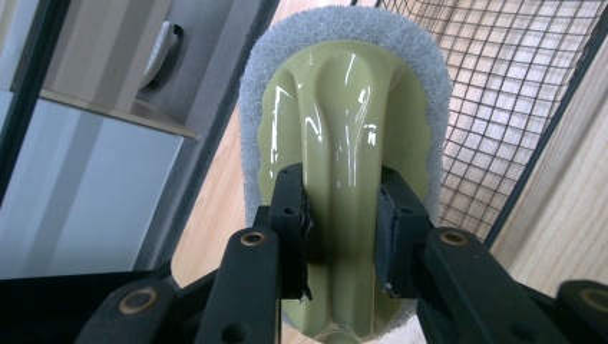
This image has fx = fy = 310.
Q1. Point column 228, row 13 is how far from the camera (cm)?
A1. 148.5

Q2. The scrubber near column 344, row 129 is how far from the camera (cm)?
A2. 8.3

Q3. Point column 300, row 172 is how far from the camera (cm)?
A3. 9.3

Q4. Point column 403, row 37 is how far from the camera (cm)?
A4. 9.2

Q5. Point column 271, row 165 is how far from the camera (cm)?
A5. 10.4

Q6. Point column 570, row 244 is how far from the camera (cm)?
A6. 21.5

